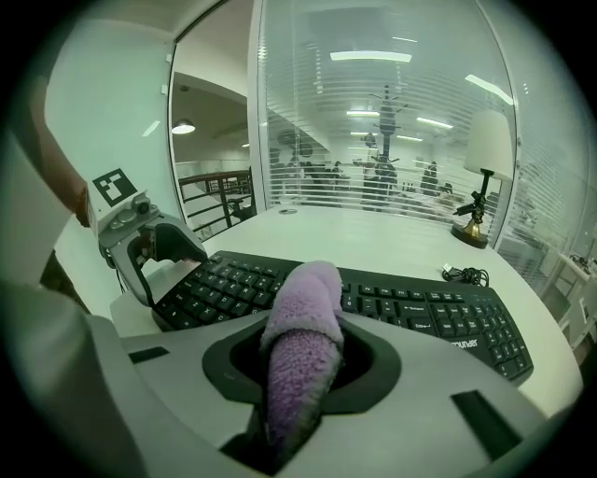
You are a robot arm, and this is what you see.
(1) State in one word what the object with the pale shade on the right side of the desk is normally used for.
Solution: Lighting
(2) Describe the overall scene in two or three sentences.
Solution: A gripper holds a fuzzy purple item in front of a black keyboard on a white desk, with a second gripper reaching in from the left. A lamp with a pale shade and a bundle of black cable are also on the desk. Behind it, glass panels with horizontal blinds look out onto a larger indoor space.
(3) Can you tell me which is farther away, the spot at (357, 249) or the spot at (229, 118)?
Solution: The spot at (229, 118)
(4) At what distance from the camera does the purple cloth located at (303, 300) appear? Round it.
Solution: Around 0.08m
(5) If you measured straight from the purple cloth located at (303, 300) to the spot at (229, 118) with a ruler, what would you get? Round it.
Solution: Around 4.09m
